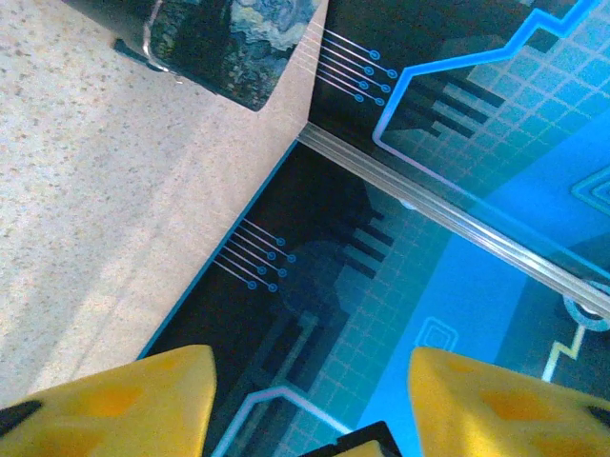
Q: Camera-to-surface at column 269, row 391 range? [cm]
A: roughly 70.6 cm
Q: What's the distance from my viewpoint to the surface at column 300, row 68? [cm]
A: roughly 58.5 cm
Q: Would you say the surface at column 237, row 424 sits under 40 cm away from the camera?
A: nope
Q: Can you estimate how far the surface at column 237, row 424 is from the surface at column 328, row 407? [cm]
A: roughly 17.3 cm
